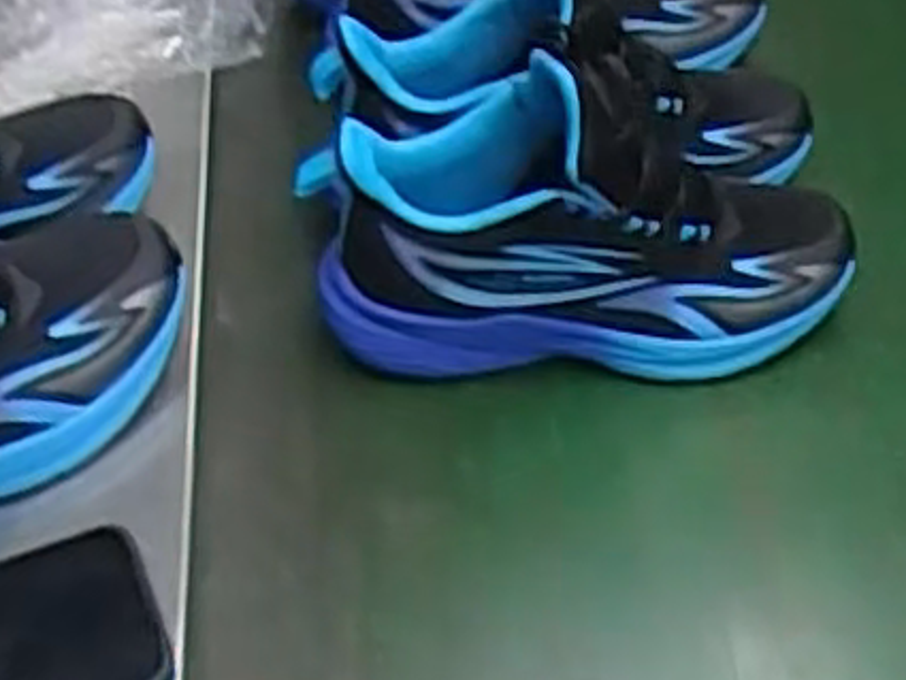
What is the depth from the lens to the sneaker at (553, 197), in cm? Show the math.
Edge pixels: (321, 255), (855, 263)
Real span parallel to the image plane ≈ 25.0 cm
Apparent span = √((855 - 321)² + (263 - 255)²) = 534 px
Focal length ≈ 1430 px
Depth = focal length × real span / apparent span = 1430 × 25.0 / 534 = 66.9 cm
